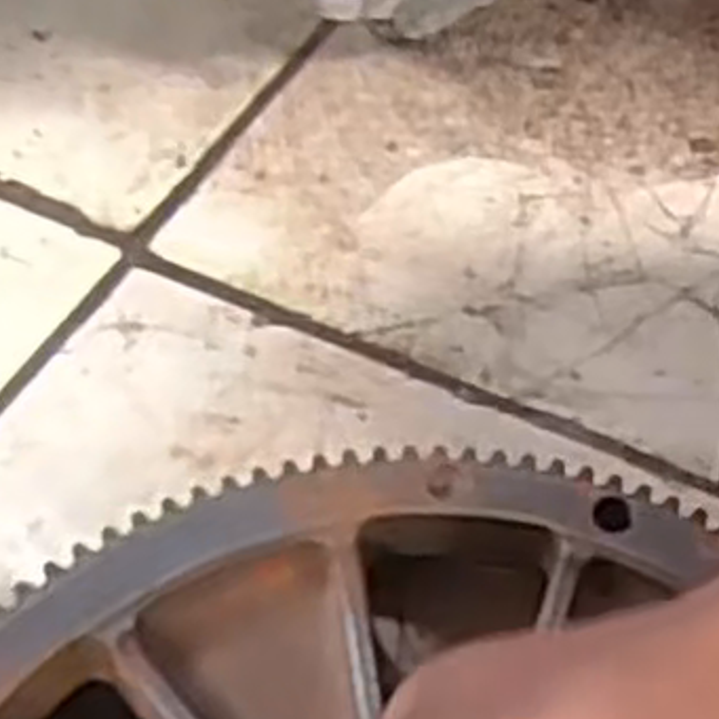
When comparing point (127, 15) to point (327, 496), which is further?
point (127, 15)

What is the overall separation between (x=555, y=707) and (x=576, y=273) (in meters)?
0.303

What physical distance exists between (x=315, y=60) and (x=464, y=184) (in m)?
0.096

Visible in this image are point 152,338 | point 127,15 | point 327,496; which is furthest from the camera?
point 127,15

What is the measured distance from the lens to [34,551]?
493 millimetres

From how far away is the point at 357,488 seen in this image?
0.450 m

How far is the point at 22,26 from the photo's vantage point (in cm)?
64.3

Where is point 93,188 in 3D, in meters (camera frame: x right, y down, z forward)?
(-0.104, -0.068, 0.591)

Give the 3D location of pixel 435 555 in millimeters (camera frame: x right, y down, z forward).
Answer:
(24, 59, 454)

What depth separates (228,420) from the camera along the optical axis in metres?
0.524

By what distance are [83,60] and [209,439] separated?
0.672ft

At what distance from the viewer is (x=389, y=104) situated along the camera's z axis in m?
0.625

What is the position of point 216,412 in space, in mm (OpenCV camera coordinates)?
(-49, 17, 527)

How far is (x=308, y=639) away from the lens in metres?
0.430

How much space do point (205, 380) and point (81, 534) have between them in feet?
0.233

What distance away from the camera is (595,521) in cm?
43.9

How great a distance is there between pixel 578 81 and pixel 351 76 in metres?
0.100

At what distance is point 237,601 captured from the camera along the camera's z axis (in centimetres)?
43.8

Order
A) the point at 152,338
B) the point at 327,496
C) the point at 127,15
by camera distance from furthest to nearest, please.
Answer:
1. the point at 127,15
2. the point at 152,338
3. the point at 327,496

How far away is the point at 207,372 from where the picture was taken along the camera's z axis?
53.8 centimetres

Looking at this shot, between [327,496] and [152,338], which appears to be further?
[152,338]

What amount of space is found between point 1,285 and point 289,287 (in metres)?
0.105
